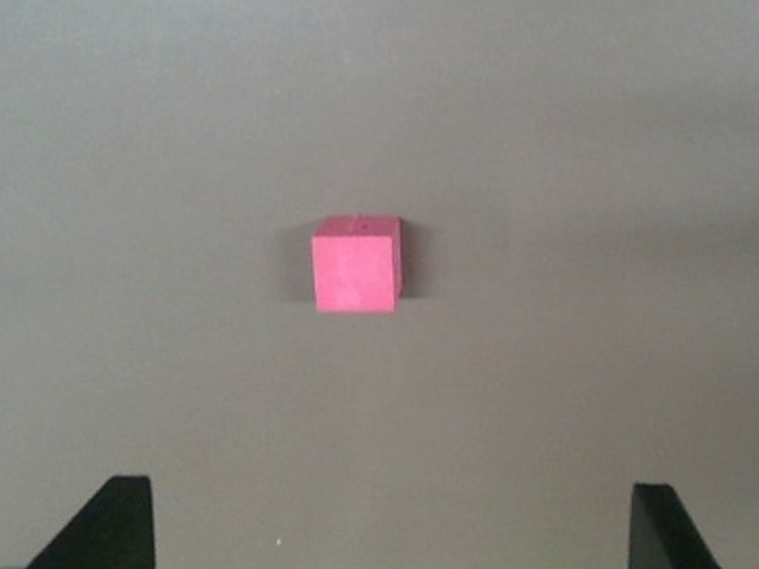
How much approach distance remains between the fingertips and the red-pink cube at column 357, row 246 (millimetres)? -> 439 mm
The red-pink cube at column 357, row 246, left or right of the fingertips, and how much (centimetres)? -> left by 5 cm
